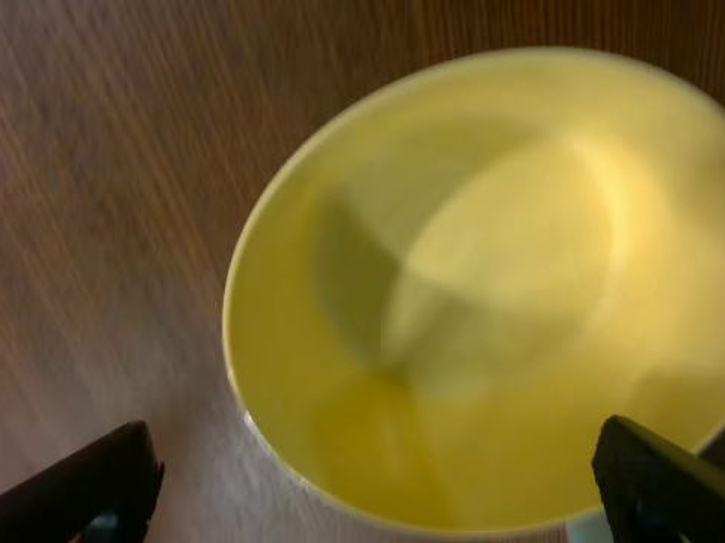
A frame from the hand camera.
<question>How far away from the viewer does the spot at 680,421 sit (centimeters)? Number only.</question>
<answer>11.8</answer>
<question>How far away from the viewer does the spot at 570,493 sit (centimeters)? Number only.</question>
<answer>13.0</answer>
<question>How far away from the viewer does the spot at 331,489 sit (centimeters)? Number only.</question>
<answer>12.6</answer>
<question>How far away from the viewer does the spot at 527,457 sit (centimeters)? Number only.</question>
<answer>14.2</answer>
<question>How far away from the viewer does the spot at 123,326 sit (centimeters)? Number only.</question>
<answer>16.1</answer>
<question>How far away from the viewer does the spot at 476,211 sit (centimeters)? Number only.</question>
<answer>14.0</answer>
